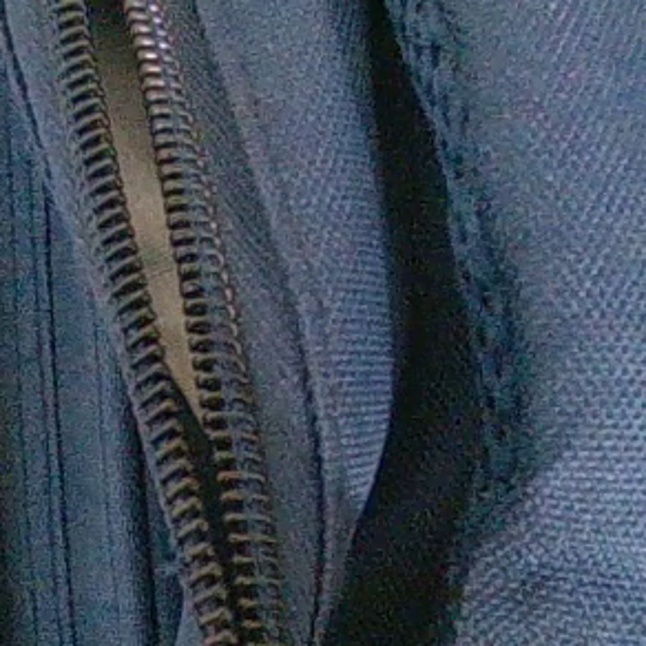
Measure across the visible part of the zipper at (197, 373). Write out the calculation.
Actual size ≈ 1.1 cm
Edge pixels: (128, 388), (245, 364)
Apparent size = √((245 − 128)² + (388 − 364)²) = 119 px
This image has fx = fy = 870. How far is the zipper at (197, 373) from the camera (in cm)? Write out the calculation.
Distance from the camera = focal length × actual size ÷ apparent size = 870 × 1.1 ÷ 119 = 8.0 cm
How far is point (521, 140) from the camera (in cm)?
8.0
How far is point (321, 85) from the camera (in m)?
0.09
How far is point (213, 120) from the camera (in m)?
0.08
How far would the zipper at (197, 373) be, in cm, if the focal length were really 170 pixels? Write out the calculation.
Distance from the camera = focal length × actual size ÷ apparent size = 170 × 1.1 ÷ 119 = 1.6 cm
